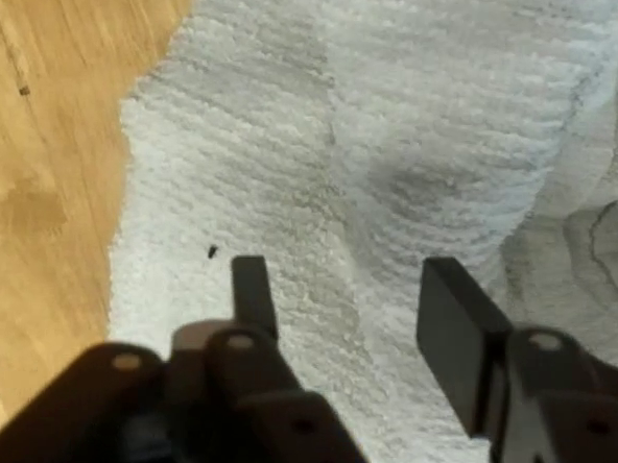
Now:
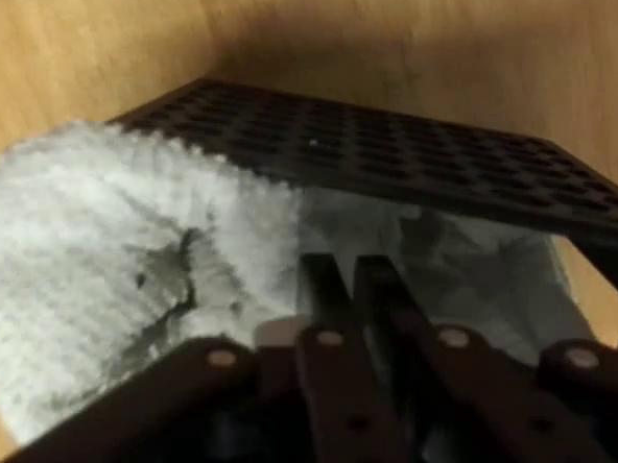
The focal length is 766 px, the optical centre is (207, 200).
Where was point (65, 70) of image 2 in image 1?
out of view
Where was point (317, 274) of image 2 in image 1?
on the gripper
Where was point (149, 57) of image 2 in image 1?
out of view
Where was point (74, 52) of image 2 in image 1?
out of view
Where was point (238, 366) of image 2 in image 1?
on the gripper
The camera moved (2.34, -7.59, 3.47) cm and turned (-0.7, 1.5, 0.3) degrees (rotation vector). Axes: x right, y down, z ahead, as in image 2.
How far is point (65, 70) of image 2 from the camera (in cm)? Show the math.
Match in image 1: out of view, so can't triangulate
Depth ≈ 30.9 cm
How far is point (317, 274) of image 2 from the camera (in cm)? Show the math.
Match in image 1: it moves with the camera, so can't triangulate
Depth ≈ 15.6 cm
